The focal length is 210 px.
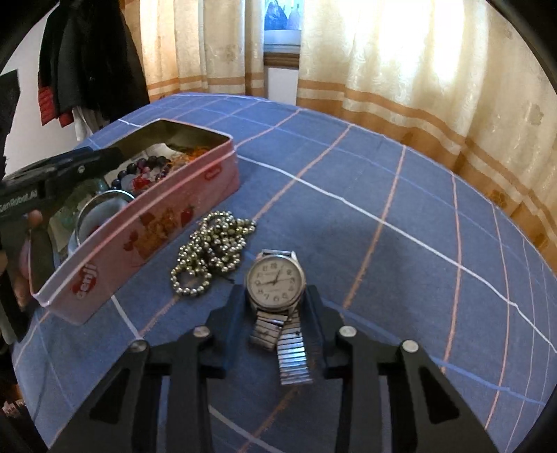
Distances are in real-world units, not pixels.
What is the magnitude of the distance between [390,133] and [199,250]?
2.013ft

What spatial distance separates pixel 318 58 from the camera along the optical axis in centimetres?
45.3

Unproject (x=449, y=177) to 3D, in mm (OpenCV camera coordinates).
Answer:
(257, -88, 219)

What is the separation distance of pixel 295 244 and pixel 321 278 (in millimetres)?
31

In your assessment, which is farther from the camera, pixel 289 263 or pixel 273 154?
pixel 273 154

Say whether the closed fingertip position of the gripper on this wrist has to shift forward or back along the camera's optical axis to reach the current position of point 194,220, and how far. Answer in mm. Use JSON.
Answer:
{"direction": "forward", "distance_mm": 27}

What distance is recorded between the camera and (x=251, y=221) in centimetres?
15.5

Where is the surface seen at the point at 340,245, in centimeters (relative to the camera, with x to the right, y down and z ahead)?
(4.9, 0.5, 14.7)

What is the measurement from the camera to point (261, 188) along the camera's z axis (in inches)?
7.21

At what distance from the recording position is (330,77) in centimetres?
50.2

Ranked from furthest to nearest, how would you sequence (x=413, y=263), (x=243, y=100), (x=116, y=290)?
1. (x=243, y=100)
2. (x=413, y=263)
3. (x=116, y=290)

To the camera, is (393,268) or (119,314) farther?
(393,268)

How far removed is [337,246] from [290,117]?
23.9cm

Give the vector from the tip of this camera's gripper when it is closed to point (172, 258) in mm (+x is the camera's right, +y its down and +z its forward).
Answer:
(-70, -23, 7)

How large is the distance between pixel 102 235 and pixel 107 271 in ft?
0.083

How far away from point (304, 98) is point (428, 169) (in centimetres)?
50.1

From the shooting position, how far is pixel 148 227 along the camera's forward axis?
122 millimetres

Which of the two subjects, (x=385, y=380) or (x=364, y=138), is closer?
(x=385, y=380)

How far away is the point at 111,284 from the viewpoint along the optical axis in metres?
0.111

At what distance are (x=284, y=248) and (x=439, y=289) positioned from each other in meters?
0.125

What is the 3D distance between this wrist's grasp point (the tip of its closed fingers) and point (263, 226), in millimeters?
53

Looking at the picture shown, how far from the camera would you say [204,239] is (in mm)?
133

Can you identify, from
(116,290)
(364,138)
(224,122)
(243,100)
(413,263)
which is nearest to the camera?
(116,290)

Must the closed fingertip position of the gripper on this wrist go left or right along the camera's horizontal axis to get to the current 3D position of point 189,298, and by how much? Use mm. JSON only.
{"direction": "left", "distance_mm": 51}

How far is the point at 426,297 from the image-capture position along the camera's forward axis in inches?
4.68

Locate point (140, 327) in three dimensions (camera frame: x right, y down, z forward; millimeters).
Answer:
(-80, 54, 104)

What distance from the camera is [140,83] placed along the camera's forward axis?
687mm
